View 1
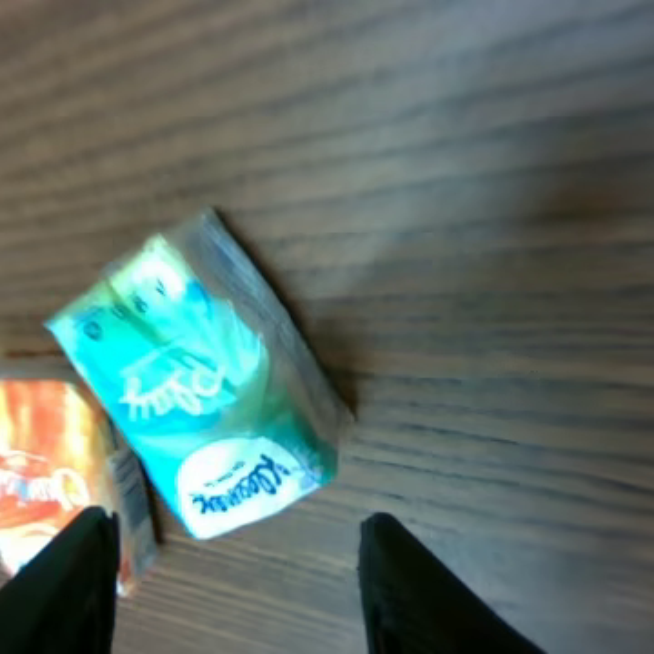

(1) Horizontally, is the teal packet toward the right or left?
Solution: left
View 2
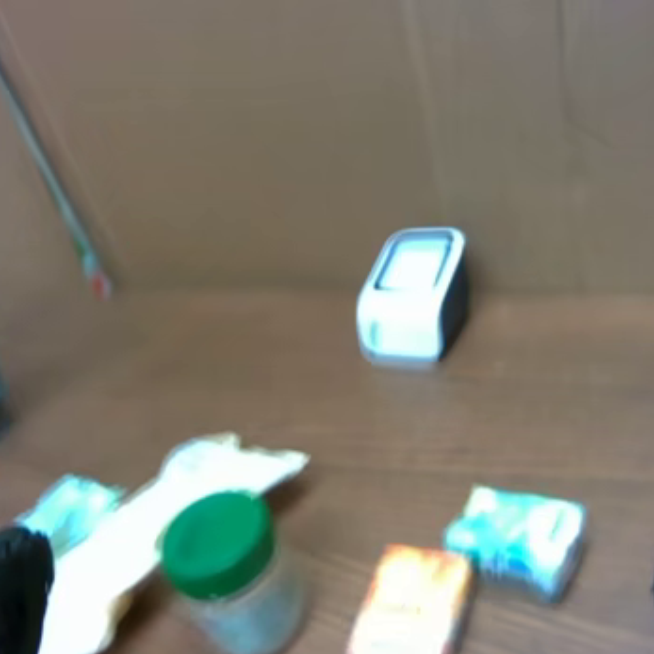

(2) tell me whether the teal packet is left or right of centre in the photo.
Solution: right
